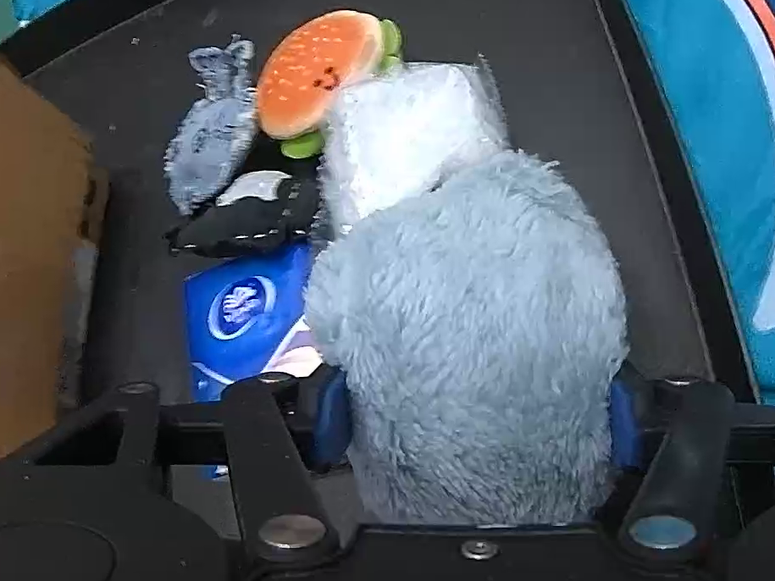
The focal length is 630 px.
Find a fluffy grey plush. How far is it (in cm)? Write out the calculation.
Position in the image: (468, 312)
Edge pixels: (350, 394), (624, 310)
Apparent span = sqrt((624 - 350)^2 + (394 - 310)^2) = 287 px
Physical span: about 5.4 cm
Distance from the camera = focal length * physical span / apparent span = 630 * 5.4 / 287 = 11.9 cm
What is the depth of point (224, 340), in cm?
18.3
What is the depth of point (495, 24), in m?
0.246
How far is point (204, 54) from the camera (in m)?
0.241
